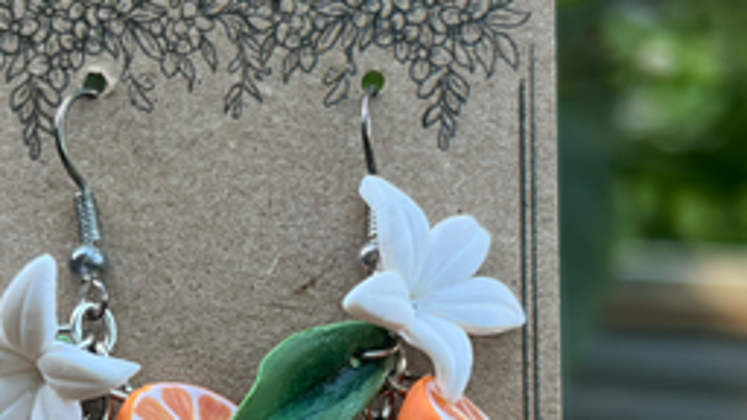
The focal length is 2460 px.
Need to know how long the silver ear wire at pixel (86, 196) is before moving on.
It measures roughly 18 mm.
